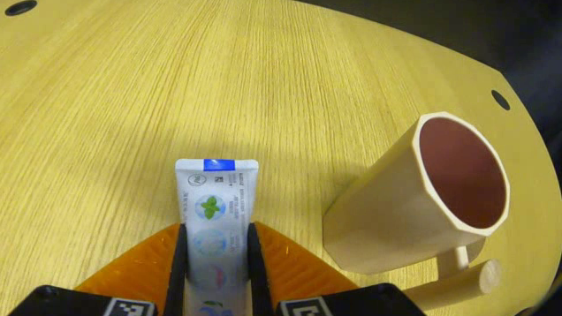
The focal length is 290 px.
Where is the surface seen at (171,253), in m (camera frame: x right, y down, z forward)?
(-0.045, 0.050, 0.112)

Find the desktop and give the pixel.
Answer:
(55, 101)

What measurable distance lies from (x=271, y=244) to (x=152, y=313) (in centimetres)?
7.3

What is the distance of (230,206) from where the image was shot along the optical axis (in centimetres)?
13.1

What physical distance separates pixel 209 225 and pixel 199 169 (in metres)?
0.03

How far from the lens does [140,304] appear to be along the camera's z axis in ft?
0.22

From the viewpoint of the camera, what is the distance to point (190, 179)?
126 millimetres

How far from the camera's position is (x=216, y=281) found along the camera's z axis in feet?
0.42

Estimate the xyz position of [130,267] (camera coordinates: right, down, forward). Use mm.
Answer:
(-57, 53, 95)

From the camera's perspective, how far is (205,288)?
0.413 ft

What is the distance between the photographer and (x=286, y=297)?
3.51 inches

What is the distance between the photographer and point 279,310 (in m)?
0.08

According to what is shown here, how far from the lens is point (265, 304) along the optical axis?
87 millimetres

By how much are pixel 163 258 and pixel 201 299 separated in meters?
0.04
